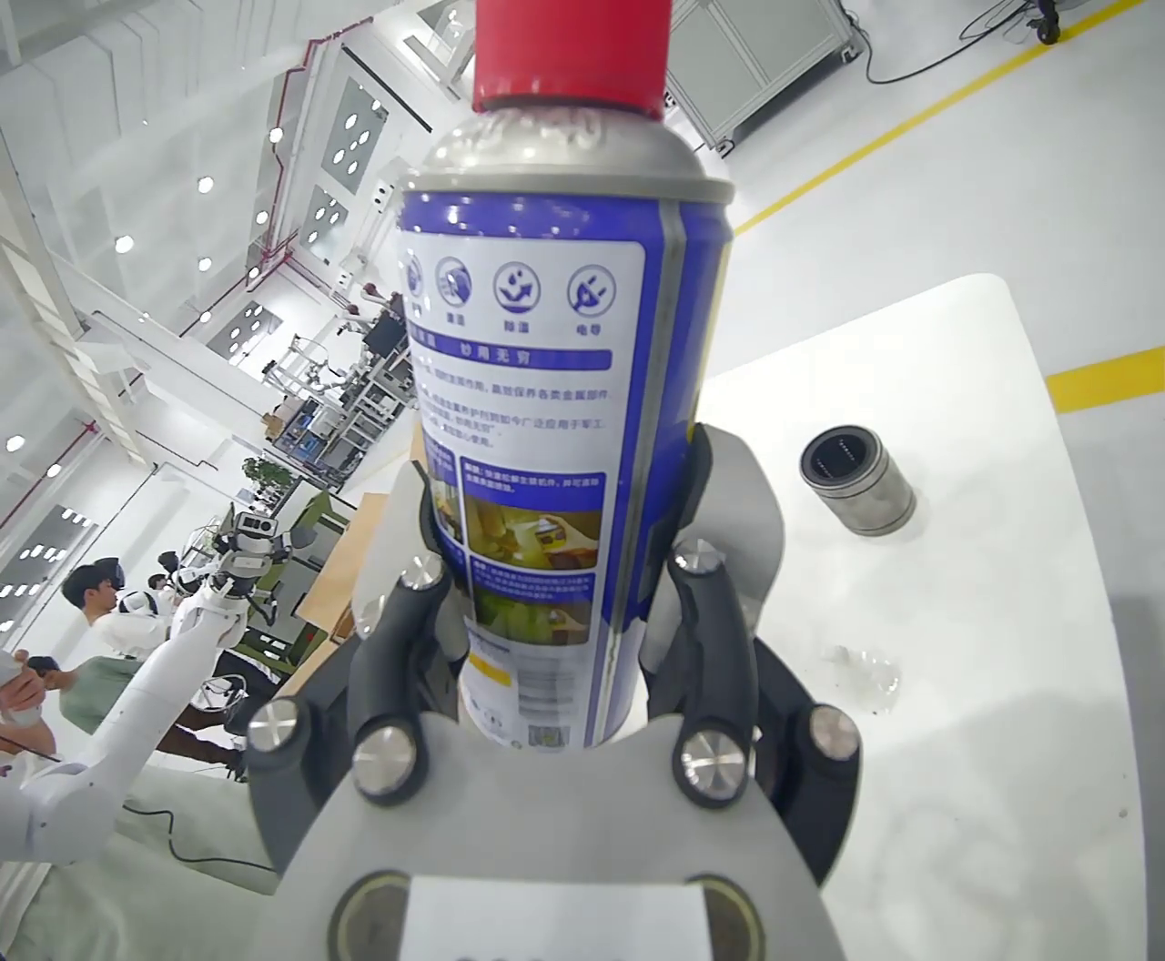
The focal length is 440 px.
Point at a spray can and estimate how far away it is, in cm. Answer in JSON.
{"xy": [564, 231], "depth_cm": 6.1}
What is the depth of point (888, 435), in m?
0.330
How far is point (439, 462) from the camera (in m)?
0.088
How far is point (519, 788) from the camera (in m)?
0.053
